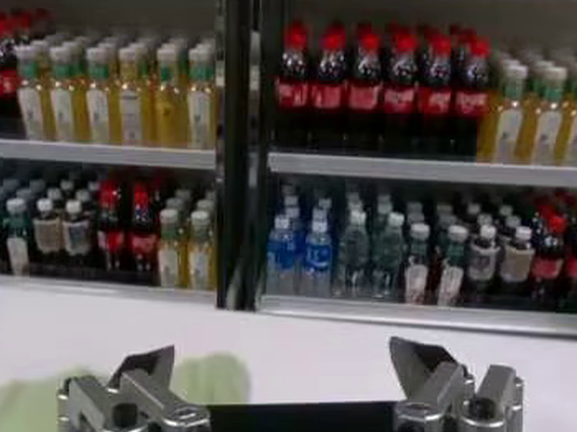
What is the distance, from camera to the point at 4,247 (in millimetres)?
1249

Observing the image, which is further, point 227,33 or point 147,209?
point 147,209

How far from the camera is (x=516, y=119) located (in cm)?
110.1

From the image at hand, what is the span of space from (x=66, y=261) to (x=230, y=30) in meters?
0.669

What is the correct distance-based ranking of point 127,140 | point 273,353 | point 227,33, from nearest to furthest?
point 273,353
point 227,33
point 127,140

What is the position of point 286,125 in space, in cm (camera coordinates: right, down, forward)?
(-0.5, -18.8, 113.6)

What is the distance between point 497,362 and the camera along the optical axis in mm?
403

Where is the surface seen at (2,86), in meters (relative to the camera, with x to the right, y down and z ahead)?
(-0.604, -0.274, 1.122)

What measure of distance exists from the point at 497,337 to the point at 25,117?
3.493 ft

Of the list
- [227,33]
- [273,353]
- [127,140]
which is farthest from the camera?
[127,140]

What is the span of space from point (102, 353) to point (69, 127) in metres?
0.878

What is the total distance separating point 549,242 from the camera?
1166mm

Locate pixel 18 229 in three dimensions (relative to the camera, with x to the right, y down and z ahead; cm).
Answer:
(-62.5, 3.1, 122.4)

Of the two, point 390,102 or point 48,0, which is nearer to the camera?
point 390,102

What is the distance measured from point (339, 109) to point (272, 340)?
78.6cm

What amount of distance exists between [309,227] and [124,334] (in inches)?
33.43

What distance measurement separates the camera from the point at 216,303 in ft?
3.951

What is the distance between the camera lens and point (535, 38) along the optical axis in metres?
1.357

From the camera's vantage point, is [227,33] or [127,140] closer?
[227,33]

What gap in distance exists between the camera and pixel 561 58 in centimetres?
120.2

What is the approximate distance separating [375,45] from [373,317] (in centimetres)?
57.4

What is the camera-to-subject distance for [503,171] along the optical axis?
3.641 ft

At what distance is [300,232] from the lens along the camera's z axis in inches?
48.29
